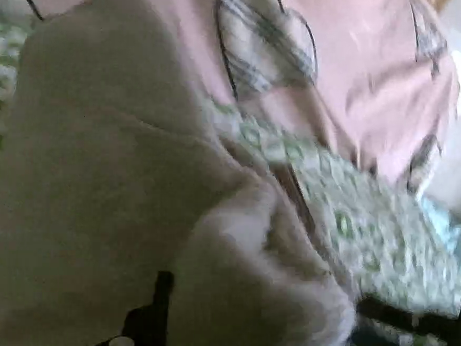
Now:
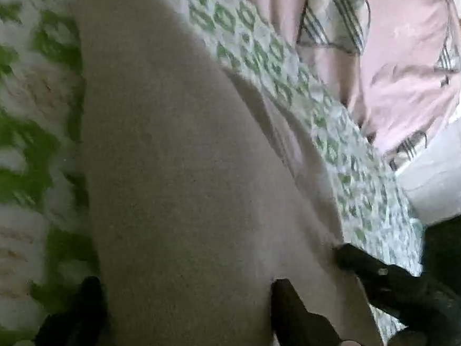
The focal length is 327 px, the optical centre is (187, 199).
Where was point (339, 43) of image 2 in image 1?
[284, 78]
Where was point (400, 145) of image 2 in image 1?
[412, 162]
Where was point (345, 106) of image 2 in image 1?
[324, 148]
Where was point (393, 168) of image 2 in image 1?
[412, 192]
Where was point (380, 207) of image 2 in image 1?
[396, 256]
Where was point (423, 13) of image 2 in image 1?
[374, 1]
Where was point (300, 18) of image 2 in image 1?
[225, 69]
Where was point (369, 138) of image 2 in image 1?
[371, 170]
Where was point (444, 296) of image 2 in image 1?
moved
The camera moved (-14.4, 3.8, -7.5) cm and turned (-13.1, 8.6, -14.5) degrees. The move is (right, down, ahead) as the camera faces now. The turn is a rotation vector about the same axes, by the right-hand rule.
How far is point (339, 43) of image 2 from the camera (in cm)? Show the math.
Same point in image 1: (284, 78)
Lens distortion: too large to triangulate
Depth ≈ 51.6 cm
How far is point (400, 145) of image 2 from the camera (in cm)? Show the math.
Same point in image 1: (412, 162)
Lens distortion: too large to triangulate
Depth ≈ 79.2 cm
